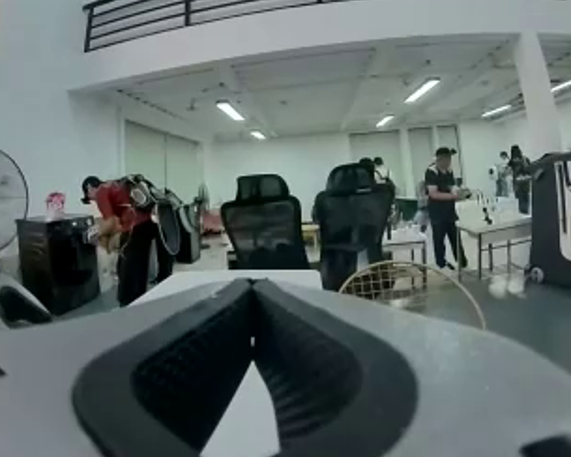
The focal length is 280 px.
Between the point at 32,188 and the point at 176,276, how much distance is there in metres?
2.686

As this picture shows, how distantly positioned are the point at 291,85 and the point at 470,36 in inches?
100.16

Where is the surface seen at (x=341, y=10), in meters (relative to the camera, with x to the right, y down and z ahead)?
(0.619, -2.072, 2.205)

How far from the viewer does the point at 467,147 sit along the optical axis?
5.844 meters

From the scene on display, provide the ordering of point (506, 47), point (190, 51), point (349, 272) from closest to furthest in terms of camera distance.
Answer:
1. point (349, 272)
2. point (190, 51)
3. point (506, 47)

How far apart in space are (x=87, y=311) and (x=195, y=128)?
177.12 inches

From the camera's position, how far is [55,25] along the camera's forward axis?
2186 millimetres

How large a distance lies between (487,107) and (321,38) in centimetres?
508.8

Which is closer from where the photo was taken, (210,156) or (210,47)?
(210,47)

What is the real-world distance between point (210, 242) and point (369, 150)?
4149 millimetres

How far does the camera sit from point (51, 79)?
2384mm

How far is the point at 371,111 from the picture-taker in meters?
5.458

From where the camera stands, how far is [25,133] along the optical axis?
2205mm

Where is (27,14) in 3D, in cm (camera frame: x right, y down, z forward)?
(-294.1, -221.0, 177.1)

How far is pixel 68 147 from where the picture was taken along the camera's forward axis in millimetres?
2856

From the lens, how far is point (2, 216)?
1.604 metres

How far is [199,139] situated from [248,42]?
4.108 meters

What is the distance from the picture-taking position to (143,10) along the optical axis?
8.329ft

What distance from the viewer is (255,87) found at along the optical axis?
12.753ft

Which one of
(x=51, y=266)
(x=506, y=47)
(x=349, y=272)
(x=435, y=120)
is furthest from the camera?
(x=435, y=120)

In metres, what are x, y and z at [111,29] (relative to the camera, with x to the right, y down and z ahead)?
(-2.298, -2.500, 2.638)

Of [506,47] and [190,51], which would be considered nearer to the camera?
[190,51]
